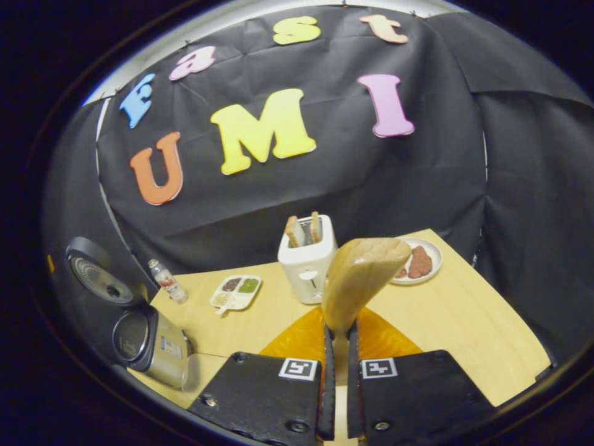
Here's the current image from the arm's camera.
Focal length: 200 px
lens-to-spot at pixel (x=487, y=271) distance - 24.2 inches.
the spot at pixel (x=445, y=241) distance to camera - 28.6 inches.
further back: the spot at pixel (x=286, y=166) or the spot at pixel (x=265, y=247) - The spot at pixel (x=265, y=247).
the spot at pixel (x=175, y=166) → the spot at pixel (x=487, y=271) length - 60.9 inches.
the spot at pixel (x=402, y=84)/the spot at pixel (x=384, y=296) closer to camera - The spot at pixel (x=384, y=296).
